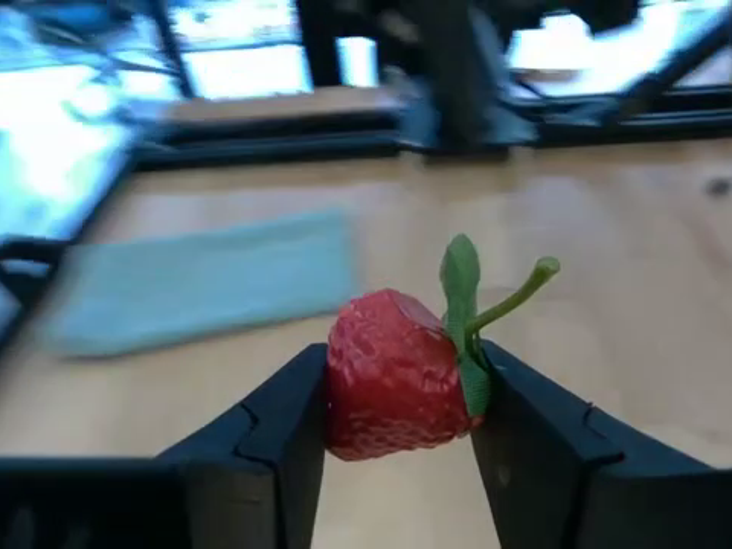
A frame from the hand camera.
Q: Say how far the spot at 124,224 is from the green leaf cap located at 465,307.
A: approx. 18.4 inches
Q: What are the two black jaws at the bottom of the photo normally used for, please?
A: They are used for gripping and holding objects.
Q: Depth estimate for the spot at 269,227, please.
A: approx. 17.3 inches
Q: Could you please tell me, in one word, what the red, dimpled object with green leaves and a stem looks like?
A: Strawberry
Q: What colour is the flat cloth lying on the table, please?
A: Pale blue-green
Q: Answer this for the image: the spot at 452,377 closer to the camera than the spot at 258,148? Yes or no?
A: yes
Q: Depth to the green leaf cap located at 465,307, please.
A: approx. 3.6 inches
